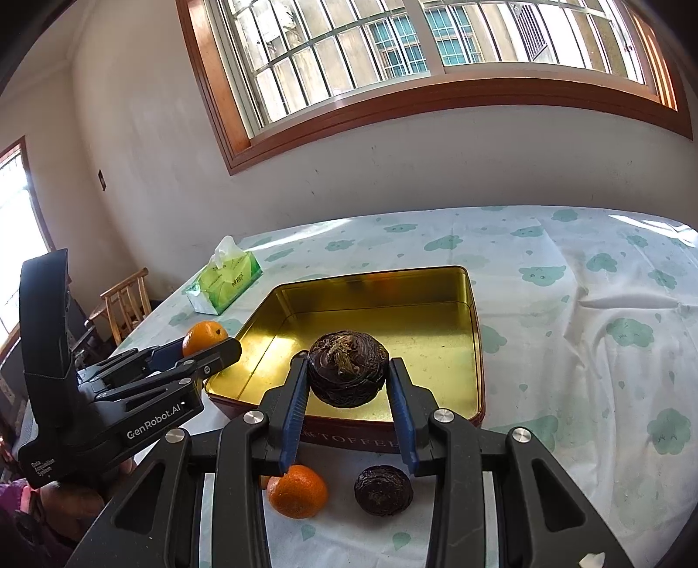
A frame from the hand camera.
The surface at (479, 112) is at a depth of 442 mm.
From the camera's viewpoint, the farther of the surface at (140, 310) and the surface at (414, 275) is the surface at (140, 310).
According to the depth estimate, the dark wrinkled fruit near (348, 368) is 105 mm from the camera.
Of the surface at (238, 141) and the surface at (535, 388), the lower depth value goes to the surface at (535, 388).
